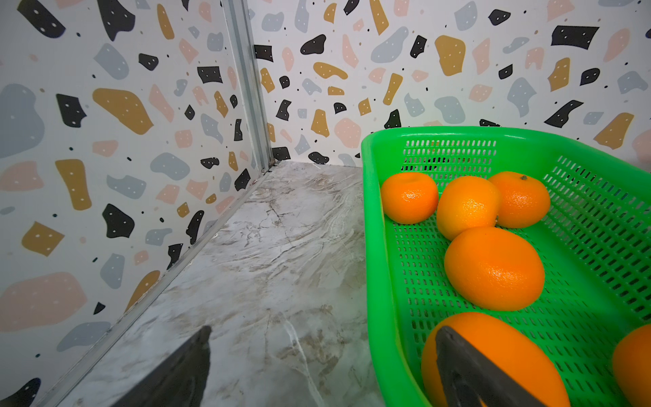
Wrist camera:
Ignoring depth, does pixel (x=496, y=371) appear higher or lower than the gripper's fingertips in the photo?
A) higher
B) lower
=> B) lower
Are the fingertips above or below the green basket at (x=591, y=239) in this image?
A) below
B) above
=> A) below
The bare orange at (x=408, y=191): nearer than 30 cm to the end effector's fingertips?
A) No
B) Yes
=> B) Yes
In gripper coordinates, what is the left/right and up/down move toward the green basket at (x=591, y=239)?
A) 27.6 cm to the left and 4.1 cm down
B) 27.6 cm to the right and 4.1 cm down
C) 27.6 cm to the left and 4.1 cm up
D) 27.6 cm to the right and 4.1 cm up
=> B) 27.6 cm to the right and 4.1 cm down
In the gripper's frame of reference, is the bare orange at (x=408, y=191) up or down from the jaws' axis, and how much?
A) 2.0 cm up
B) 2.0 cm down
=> B) 2.0 cm down
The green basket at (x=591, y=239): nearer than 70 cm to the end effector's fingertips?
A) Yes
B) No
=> A) Yes
